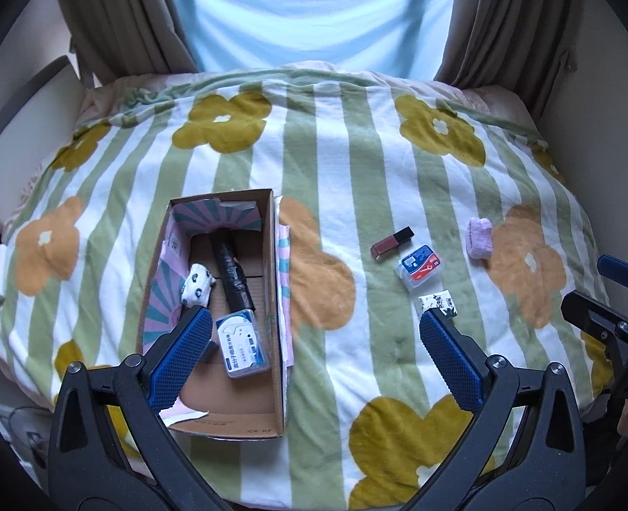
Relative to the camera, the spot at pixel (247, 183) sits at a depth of 45.7 cm.
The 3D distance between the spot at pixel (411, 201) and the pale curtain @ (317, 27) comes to 83.0 cm.
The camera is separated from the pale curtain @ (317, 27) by 66.7 cm.
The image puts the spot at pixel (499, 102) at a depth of 60.3 cm.
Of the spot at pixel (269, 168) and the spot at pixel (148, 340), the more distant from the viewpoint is the spot at pixel (269, 168).
